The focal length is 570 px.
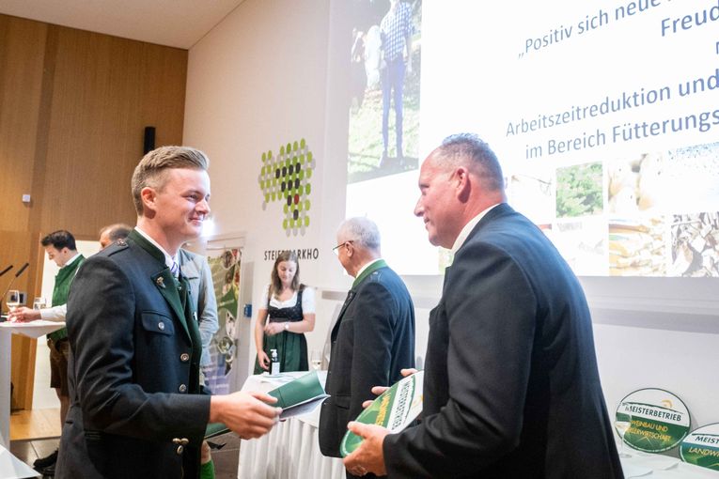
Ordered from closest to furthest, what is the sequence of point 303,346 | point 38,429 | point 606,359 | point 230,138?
point 606,359, point 303,346, point 38,429, point 230,138

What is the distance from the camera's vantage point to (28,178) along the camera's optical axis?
7438mm

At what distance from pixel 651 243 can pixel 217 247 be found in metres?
5.43

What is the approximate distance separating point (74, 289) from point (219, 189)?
19.6ft

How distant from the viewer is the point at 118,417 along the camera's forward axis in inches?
50.6

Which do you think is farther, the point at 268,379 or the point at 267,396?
the point at 268,379

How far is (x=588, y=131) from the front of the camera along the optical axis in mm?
2453

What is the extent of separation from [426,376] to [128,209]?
7.59 m

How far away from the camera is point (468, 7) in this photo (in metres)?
3.20

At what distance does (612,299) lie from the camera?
2.35 meters

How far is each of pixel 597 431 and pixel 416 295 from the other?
7.58 feet

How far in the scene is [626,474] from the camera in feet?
6.21

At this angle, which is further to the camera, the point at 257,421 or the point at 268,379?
the point at 268,379

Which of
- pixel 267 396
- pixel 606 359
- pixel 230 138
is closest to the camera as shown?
pixel 267 396

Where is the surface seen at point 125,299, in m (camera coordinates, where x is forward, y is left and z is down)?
(1.34, 0.55, 0.14)

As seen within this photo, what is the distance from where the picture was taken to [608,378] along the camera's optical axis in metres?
2.42

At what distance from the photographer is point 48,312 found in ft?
13.7

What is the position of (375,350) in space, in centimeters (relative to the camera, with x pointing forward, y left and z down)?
(243, -7, 48)

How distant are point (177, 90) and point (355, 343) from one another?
7209mm

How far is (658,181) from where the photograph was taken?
2193 millimetres

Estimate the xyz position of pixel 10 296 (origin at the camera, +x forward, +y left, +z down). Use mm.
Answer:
(4703, 2878, 469)

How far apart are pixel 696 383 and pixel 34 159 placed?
788 cm
